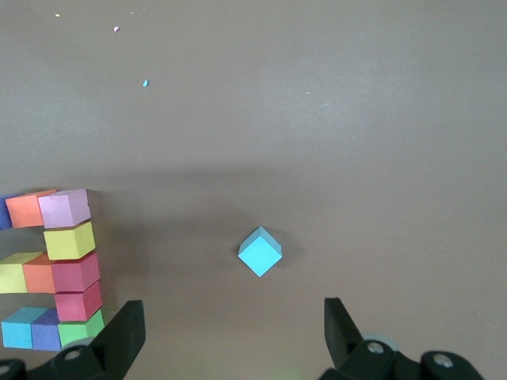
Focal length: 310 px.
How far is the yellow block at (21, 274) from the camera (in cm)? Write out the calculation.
Physical span ≈ 8.3 cm
Endpoints: (21, 252), (21, 292)
Apparent span = 292 − 252 = 40 px
Depth = focal length × physical span / apparent span = 310 × 8.3 / 40 = 64.3 cm
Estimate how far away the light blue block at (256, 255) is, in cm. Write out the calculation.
Physical span ≈ 7.1 cm
Endpoints: (247, 265), (273, 239)
Apparent span = √((273 − 247)² + (265 − 239)²) = 37 px
Depth = focal length × physical span / apparent span = 310 × 7.1 / 37 = 59.5 cm
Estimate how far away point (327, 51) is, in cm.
55.2
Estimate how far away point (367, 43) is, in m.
0.55
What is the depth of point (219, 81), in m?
0.57
